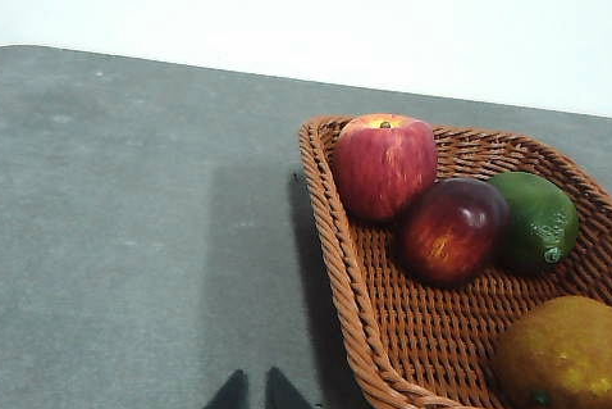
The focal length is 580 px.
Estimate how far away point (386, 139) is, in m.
0.372
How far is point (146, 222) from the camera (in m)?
0.401
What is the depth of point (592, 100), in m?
0.748
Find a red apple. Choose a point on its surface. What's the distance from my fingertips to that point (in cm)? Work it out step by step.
Where the fingertips would meet: at (262, 386), depth: about 12.3 cm
Red apple: at (383, 162), depth: about 37.0 cm
Forward = object depth - fingertip depth = 37.0 - 12.3 = 24.7 cm
Right of the fingertips: about 7.9 cm
Down from the fingertips: about -8.4 cm
Straight-line distance = sqrt(forward^2 + right^2 + down^2) = sqrt(24.7^2 + 7.9^2 + (-8.4)^2) = 27.3 cm
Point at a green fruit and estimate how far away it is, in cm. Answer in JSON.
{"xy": [543, 230], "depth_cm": 34.7}
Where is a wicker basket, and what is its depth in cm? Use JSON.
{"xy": [420, 341], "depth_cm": 31.1}
